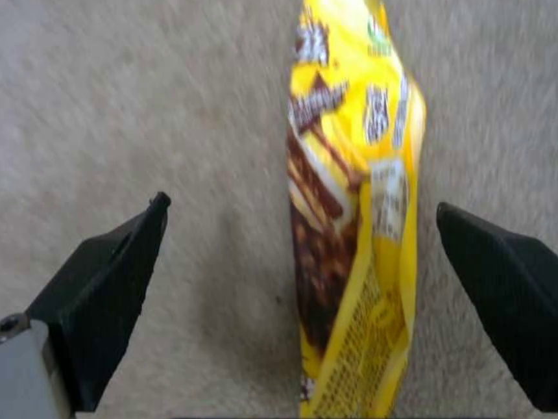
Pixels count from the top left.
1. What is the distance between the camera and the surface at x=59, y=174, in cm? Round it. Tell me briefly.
Looks like 15 cm.
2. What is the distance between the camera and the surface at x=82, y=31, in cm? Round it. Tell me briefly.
Looks like 18 cm.
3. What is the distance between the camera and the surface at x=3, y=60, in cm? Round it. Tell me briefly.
Looks like 18 cm.
